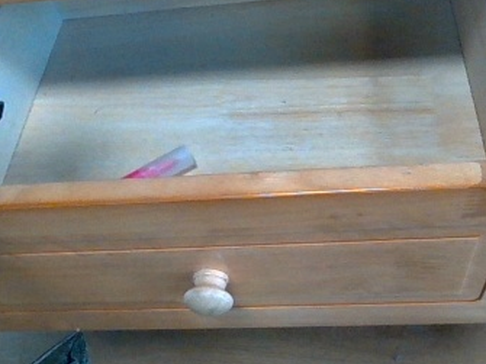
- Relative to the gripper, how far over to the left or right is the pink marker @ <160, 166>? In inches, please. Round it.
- My estimate is 3 inches to the left.
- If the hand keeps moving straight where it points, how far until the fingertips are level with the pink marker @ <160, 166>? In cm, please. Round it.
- About 28 centimetres along the axis.
